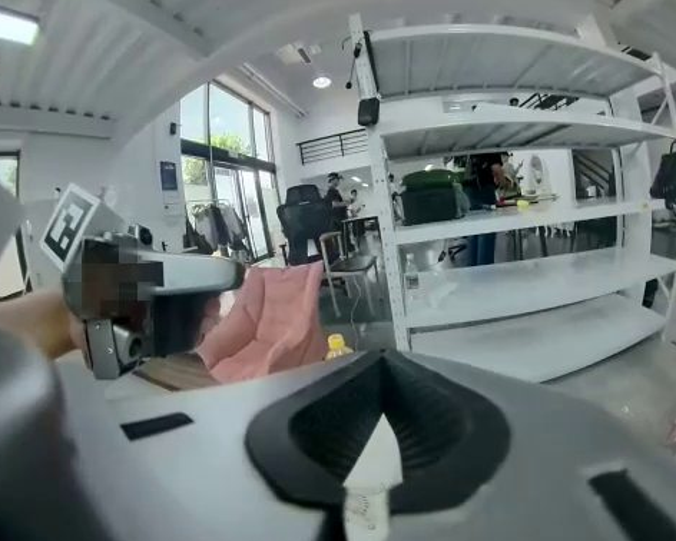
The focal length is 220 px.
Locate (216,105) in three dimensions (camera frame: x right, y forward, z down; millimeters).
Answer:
(-3174, 4217, -3887)

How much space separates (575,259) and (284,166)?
753.1cm

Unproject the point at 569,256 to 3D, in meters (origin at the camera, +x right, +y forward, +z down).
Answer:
(1.666, 1.029, -0.047)

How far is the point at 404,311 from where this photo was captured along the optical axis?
0.906 meters

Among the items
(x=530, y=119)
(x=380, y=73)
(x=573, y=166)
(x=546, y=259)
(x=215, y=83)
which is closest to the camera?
(x=530, y=119)

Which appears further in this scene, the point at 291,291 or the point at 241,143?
the point at 241,143

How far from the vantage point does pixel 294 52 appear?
4124mm

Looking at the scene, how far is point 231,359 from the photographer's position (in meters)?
1.286

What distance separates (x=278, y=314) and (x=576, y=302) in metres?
2.377

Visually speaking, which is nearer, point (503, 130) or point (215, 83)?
point (503, 130)

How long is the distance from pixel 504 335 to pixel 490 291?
57.4 centimetres

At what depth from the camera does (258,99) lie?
5.356 m

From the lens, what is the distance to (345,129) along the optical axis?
6.581m

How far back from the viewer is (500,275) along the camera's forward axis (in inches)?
42.21

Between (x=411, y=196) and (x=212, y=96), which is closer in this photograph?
(x=411, y=196)

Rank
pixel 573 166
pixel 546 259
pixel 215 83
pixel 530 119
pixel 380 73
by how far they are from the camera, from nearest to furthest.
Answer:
pixel 530 119
pixel 380 73
pixel 546 259
pixel 573 166
pixel 215 83

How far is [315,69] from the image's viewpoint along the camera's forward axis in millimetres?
4935

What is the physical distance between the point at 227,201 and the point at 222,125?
1977 mm

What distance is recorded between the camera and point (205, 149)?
4.036 meters

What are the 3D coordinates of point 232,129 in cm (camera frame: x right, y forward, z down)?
(-291.4, 484.5, -356.1)

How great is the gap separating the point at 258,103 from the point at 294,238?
20.561 feet

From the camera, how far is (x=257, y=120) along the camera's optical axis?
581.9cm

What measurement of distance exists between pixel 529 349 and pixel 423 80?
71.70 inches
